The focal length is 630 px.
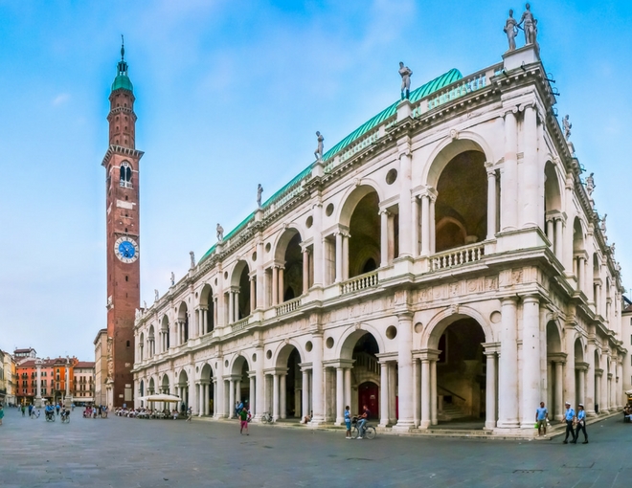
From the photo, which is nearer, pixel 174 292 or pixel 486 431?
pixel 486 431

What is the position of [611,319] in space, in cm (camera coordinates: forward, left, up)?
(4616, -2176, -554)

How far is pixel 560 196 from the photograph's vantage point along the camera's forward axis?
2688cm

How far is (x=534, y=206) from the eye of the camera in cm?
2081

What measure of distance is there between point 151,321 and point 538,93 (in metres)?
55.9

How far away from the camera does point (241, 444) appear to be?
71.0 feet

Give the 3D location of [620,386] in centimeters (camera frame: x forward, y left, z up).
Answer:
(5297, -2578, -1202)

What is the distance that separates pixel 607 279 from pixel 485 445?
3093 centimetres

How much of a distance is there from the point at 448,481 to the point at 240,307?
3988 cm

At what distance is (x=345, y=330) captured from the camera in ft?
93.9

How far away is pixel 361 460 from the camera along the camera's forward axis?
1550 centimetres

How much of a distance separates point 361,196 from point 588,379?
48.5 ft

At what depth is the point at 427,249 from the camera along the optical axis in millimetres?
24359

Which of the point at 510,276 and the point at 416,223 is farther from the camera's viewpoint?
the point at 416,223

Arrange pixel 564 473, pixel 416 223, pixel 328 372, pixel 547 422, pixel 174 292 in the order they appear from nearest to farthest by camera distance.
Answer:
pixel 564 473 < pixel 547 422 < pixel 416 223 < pixel 328 372 < pixel 174 292

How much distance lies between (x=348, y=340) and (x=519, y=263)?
10.5 meters

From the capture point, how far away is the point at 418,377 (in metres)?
23.9

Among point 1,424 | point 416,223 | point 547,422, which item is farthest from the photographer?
point 1,424

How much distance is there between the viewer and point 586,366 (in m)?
29.9

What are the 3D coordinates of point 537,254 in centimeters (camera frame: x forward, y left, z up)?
(1997, -706, -32)

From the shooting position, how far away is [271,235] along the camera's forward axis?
37.6 m

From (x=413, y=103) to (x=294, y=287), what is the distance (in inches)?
842
